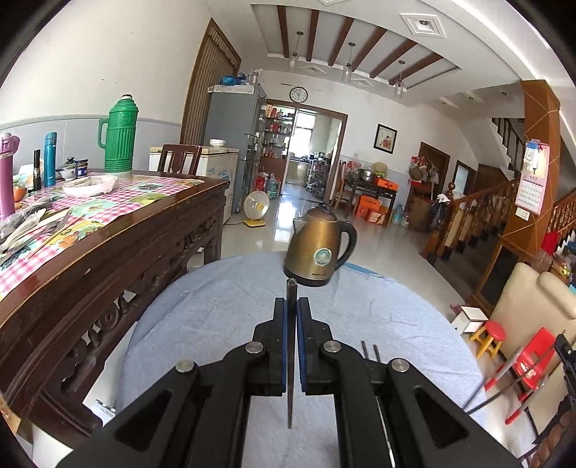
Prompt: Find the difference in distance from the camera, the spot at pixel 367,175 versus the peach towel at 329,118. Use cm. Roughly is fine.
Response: I can't answer that: there isn't a peach towel in the photo.

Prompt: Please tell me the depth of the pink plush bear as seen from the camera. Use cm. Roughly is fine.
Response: I can't see the pink plush bear here.

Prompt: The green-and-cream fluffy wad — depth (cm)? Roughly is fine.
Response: This image doesn't seem to have a green-and-cream fluffy wad in it.

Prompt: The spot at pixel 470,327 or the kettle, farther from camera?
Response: the spot at pixel 470,327

